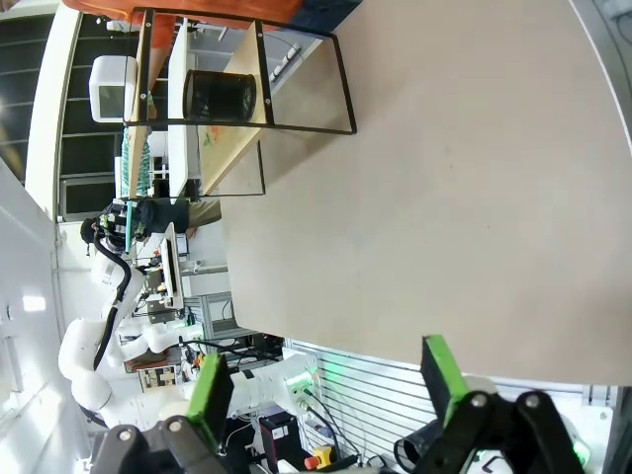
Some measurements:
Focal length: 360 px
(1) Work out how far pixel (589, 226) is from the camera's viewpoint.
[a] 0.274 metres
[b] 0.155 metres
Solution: a
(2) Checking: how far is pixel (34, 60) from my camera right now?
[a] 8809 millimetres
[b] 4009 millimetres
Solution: b
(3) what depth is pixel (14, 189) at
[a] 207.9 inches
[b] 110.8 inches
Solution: b
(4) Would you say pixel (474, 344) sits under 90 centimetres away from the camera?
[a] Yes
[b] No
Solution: a
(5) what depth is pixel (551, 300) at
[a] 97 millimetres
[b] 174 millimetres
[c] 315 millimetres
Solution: c
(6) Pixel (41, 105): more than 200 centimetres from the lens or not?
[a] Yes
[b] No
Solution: a
